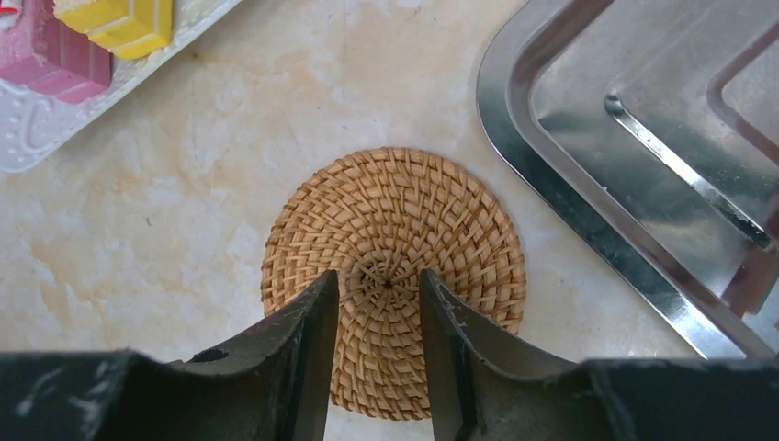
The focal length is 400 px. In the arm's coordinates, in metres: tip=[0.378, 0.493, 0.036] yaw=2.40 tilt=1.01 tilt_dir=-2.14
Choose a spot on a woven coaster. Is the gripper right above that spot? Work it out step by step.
Woven coaster: at (390, 215)
Going straight down, the gripper lands at: (385, 277)
Gap right in the picture ≈ 0.003 m
Gap up in the picture ≈ 0.025 m
Picture right, in the arm's axes = (cos(yaw), sin(yaw)) = (cos(2.40), sin(2.40)) = (-0.737, 0.675)
Picture up, in the arm's axes = (-sin(yaw), cos(yaw)) = (-0.675, -0.737)
Move = gap right × picture right + gap up × picture up = 0.003 × (-0.737, 0.675) + 0.025 × (-0.675, -0.737) = (-0.019, -0.016) m
Goal = tip + move = (0.378, 0.493) + (-0.019, -0.016) = (0.359, 0.477) m
Distance to move = √((-0.019)² + (-0.016)²) = 0.025 m
Lined up (within 0.02 m)? 0.025 ≥ 0.02, so no
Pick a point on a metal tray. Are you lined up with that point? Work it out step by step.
Metal tray: at (628, 89)
Going straight down, the gripper lands at: (385, 277)
Gap right in the picture ≈ 0.091 m
Gap up in the picture ≈ 0.069 m
Picture right, in the arm's axes = (cos(yaw), sin(yaw)) = (cos(2.40), sin(2.40)) = (-0.737, 0.675)
Picture up, in the arm's axes = (-sin(yaw), cos(yaw)) = (-0.675, -0.737)
Move = gap right × picture right + gap up × picture up = 0.091 × (-0.737, 0.675) + 0.069 × (-0.675, -0.737) = (-0.114, 0.011) m
Goal = tip + move = (0.378, 0.493) + (-0.114, 0.011) = (0.264, 0.504) m
Distance to move = √((-0.114)² + 0.011²) = 0.115 m
Lined up (within 0.02 m)? 0.115 ≥ 0.02, so no
